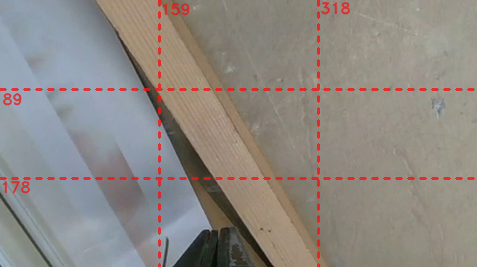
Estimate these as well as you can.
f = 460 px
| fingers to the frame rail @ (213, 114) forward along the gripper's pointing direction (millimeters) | 19 |
